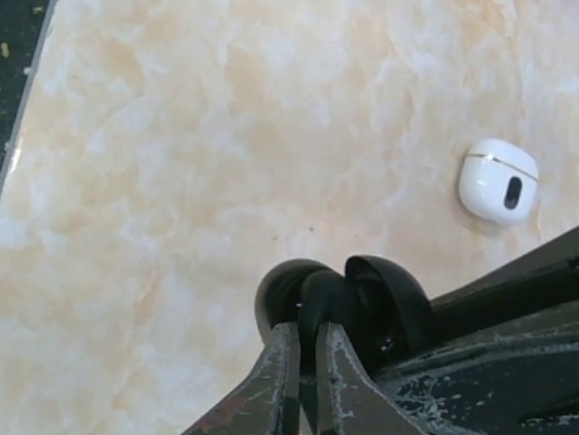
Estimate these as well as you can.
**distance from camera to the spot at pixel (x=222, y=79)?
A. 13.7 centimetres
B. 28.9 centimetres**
B

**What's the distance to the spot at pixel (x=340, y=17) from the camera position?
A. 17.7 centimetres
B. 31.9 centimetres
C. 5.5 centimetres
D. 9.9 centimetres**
B

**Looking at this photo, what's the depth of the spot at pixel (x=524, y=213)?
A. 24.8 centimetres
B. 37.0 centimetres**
B

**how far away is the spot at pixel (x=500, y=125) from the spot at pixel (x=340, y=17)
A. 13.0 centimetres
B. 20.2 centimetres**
A

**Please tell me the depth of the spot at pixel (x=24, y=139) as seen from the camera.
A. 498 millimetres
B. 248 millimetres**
B

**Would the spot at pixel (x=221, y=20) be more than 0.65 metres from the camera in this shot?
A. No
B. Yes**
A

